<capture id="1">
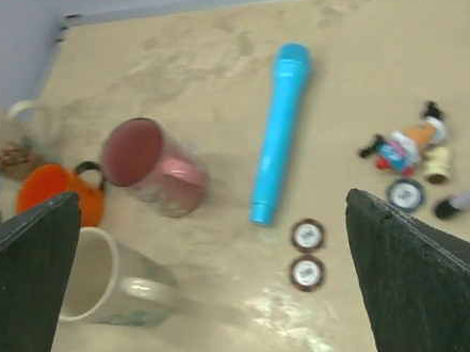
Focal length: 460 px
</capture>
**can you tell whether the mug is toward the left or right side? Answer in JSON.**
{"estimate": "left"}

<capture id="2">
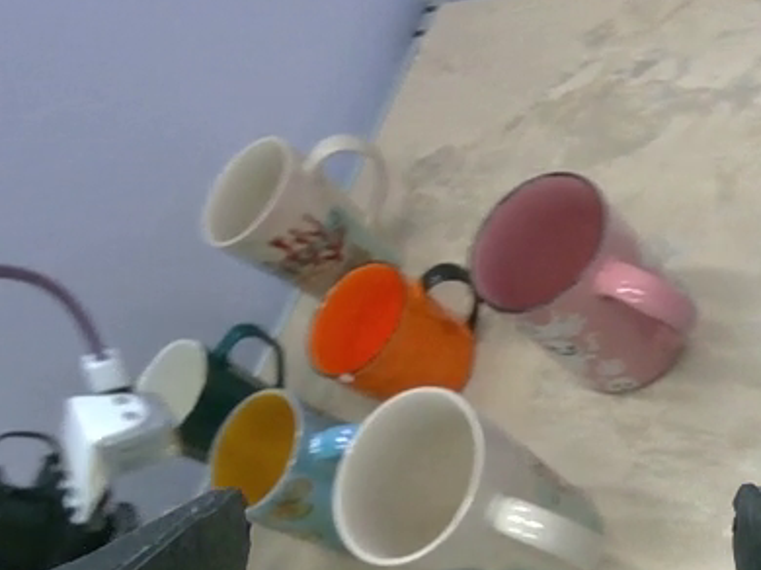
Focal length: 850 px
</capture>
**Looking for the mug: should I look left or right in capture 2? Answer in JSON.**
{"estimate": "right"}

